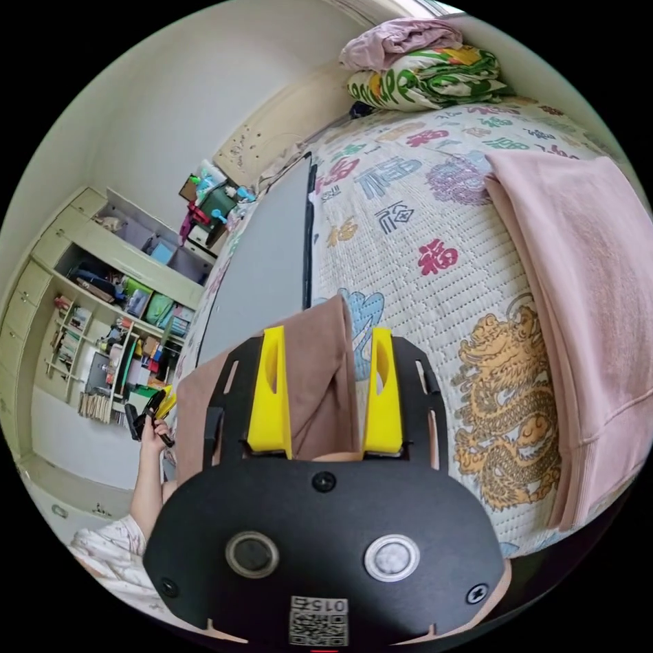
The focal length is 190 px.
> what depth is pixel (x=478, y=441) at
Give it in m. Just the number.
0.110
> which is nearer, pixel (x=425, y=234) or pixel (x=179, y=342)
pixel (x=425, y=234)
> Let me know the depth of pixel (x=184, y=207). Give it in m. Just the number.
1.828
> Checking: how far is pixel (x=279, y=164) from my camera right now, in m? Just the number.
1.321
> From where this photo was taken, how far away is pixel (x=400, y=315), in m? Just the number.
0.206
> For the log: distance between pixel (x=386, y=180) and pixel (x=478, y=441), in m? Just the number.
0.456
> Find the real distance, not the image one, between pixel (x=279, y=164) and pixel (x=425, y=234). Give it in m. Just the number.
1.776
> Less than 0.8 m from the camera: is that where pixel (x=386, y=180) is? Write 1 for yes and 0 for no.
1
